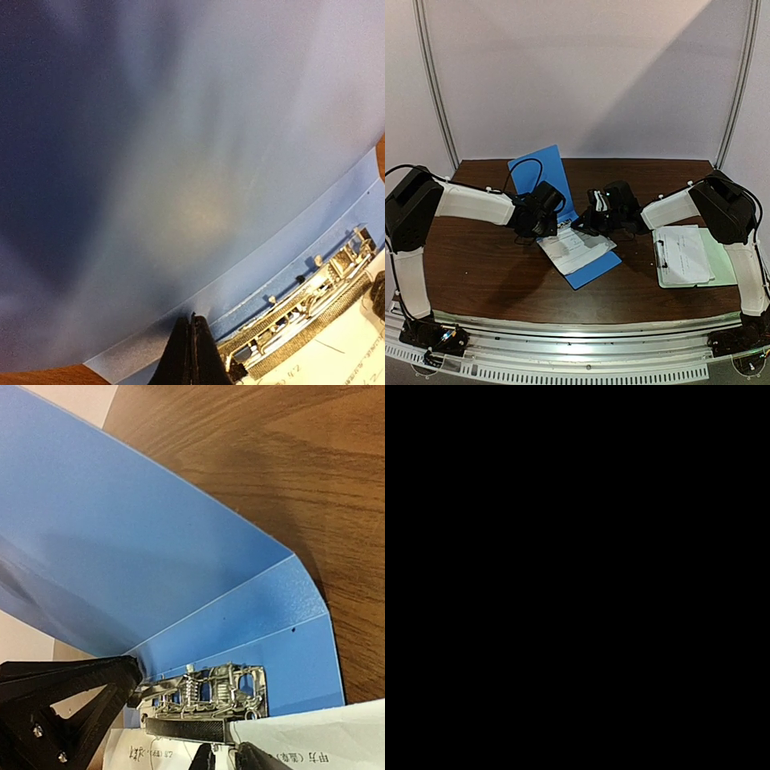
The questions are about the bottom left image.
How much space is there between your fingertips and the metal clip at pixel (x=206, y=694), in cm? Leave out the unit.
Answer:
2.6
